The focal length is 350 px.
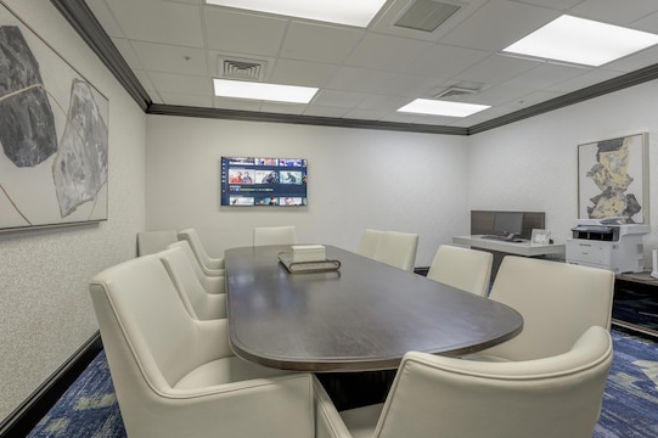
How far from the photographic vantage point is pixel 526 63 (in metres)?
3.41

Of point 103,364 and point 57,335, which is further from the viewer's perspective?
point 103,364

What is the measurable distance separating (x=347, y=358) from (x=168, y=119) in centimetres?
492

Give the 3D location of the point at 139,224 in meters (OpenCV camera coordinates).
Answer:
(-2.41, 0.07, 4.55)

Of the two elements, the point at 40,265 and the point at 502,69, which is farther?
the point at 502,69

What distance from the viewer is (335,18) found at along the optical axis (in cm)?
269

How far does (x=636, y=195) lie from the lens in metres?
3.58

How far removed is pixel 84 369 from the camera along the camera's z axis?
2.65 metres

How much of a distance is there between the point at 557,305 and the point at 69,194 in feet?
9.63

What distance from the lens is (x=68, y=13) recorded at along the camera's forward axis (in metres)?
2.43

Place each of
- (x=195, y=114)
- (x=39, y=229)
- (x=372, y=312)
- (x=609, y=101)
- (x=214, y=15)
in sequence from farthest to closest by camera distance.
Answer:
(x=195, y=114) → (x=609, y=101) → (x=214, y=15) → (x=39, y=229) → (x=372, y=312)

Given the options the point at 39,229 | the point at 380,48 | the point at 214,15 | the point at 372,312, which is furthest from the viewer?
the point at 380,48

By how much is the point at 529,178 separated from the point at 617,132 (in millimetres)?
1259

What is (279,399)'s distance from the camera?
1038mm

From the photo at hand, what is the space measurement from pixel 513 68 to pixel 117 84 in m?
3.99

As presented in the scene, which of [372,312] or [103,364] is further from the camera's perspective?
[103,364]

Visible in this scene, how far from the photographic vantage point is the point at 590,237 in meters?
3.55

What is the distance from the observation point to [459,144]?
617 centimetres

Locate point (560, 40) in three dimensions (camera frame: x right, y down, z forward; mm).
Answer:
(2012, -1548, 3032)

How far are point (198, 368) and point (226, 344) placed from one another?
0.16 m

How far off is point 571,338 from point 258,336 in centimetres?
127

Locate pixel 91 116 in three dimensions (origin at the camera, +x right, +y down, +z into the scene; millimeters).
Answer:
(-1866, -808, 2830)

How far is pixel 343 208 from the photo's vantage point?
18.5 ft
